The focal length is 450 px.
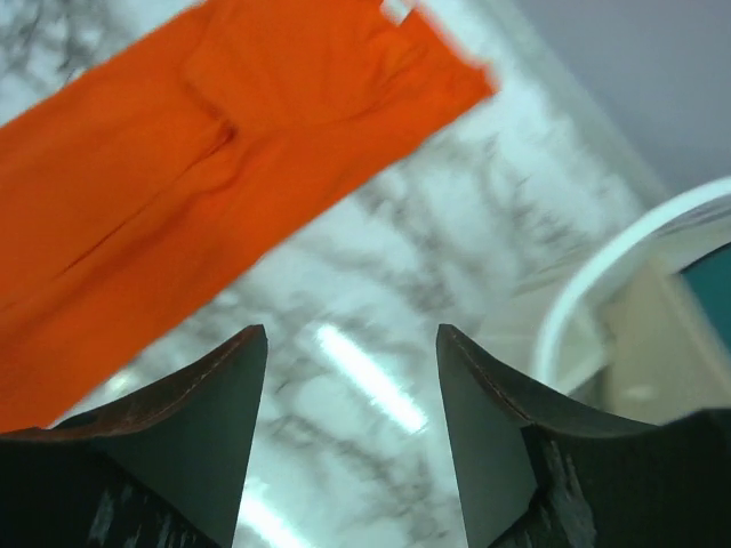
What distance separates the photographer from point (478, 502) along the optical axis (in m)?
0.097

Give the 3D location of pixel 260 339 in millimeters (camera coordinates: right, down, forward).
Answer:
(-34, 20, 142)

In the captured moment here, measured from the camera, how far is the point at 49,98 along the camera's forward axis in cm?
36.2

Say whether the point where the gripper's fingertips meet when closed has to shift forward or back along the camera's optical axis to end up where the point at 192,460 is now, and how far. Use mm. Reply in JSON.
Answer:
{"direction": "back", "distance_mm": 62}

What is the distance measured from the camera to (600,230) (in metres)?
0.460

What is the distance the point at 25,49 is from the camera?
0.364m

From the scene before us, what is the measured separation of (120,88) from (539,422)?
422mm

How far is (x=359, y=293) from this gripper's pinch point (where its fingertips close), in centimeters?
25.4

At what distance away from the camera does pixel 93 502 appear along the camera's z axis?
0.058 meters

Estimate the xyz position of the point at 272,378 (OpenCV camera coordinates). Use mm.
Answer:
(-82, 87, 382)

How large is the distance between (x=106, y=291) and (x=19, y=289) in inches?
2.41

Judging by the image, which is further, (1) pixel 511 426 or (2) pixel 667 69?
(2) pixel 667 69

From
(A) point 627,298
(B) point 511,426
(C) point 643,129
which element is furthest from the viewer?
(C) point 643,129

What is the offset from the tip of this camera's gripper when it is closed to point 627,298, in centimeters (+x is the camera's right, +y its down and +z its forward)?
(18.3, -0.4, 15.5)

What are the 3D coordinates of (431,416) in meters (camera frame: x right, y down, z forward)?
(0.057, 0.127, 0.407)

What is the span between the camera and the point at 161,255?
14.38 inches

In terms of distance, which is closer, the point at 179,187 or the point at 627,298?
the point at 627,298

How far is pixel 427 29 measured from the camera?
1.414ft

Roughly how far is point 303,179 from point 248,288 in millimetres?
106

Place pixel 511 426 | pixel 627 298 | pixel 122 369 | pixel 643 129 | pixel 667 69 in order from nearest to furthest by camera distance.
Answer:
pixel 511 426 < pixel 627 298 < pixel 122 369 < pixel 667 69 < pixel 643 129

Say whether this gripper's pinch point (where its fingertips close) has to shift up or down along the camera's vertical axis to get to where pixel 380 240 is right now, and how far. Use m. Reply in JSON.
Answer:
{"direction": "up", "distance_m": 0.053}

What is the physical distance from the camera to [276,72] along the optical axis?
39.3 cm

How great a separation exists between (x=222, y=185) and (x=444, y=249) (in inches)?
8.16

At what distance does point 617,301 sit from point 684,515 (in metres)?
0.316

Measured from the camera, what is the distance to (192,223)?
373mm

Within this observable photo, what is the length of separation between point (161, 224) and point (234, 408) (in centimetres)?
29.8

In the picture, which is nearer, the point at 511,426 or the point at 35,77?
the point at 511,426
